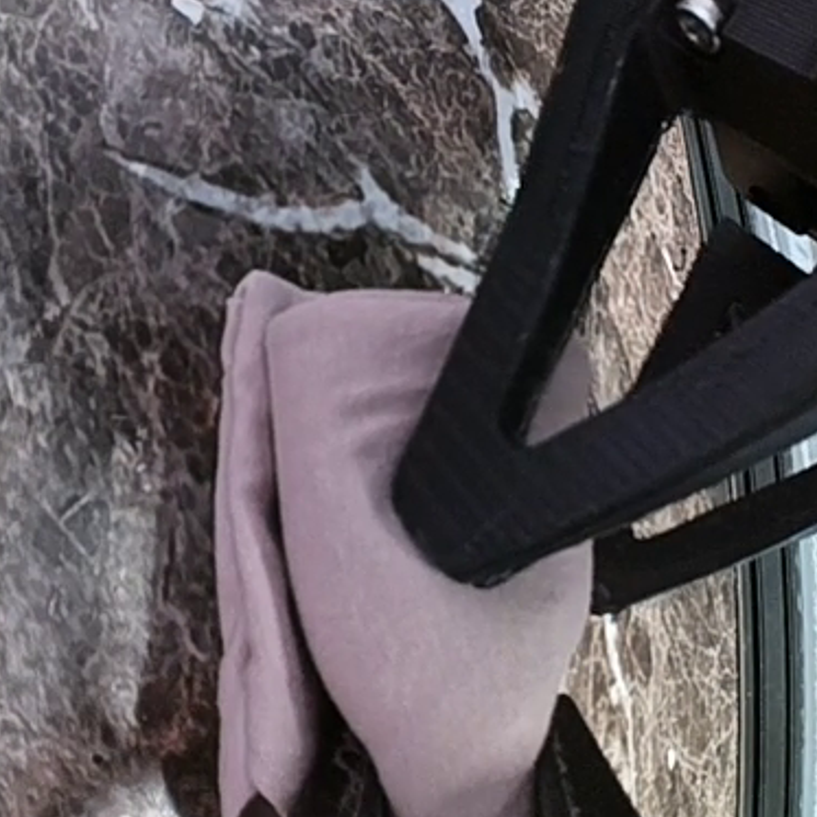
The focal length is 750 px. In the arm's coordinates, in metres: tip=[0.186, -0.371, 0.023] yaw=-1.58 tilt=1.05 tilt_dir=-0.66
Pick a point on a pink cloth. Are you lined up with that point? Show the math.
Pink cloth: pixel (441, 669)
Going straight down, the gripper lands at: (393, 718)
Gap right in the picture ≈ -0.019 m (measured parallel to the ground, though from here the point appears right of the landing spot)
Gap up in the picture ≈ 0.011 m
Picture right, in the arm's axes = (cos(yaw), sin(yaw)) = (cos(-1.58), sin(-1.58)) = (-0.009, -1.000)
Picture up, in the arm's axes = (-sin(yaw), cos(yaw)) = (1.000, -0.009)
Move = gap right · picture right + gap up · picture up = -0.019 · (-0.009, -1.000) + 0.011 · (1.000, -0.009) = (0.011, 0.019) m
New position = tip + move = (0.186, -0.371) + (0.011, 0.019) = (0.197, -0.352) m
Distance to move = √(0.011² + 0.019²) = 0.022 m
Lined up (within 0.02 m)? 0.022 ≥ 0.02, so no
